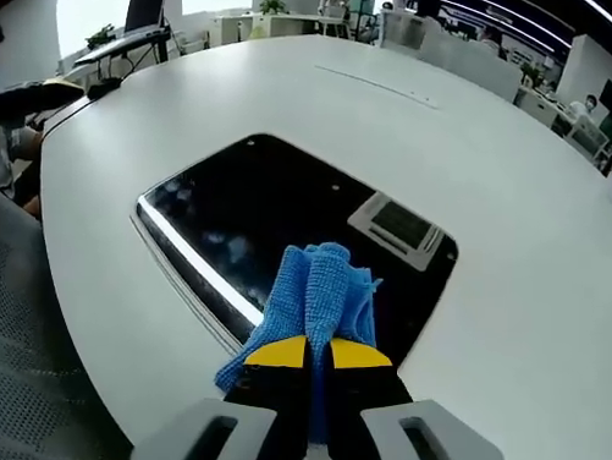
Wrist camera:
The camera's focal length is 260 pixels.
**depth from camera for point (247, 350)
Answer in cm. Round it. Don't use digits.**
eleven centimetres

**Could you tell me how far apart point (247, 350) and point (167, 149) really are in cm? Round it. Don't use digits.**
twenty-three centimetres

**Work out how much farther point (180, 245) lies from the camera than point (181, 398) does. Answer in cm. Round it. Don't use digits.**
six centimetres

